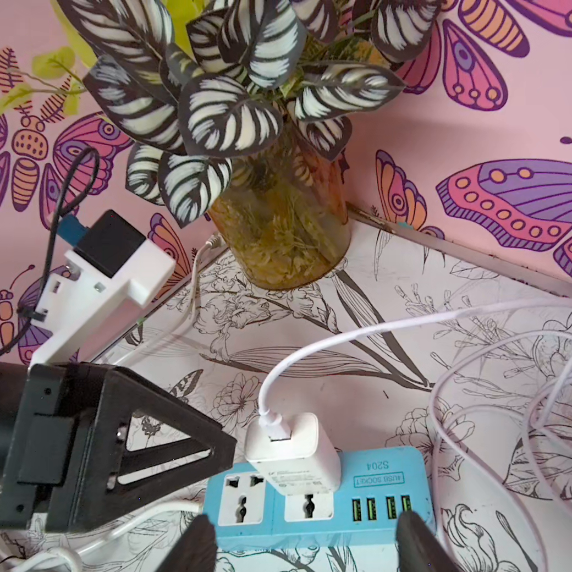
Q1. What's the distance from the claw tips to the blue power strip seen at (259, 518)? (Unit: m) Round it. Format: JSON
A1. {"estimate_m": 0.17}

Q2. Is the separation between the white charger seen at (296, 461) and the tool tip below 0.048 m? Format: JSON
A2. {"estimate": false}

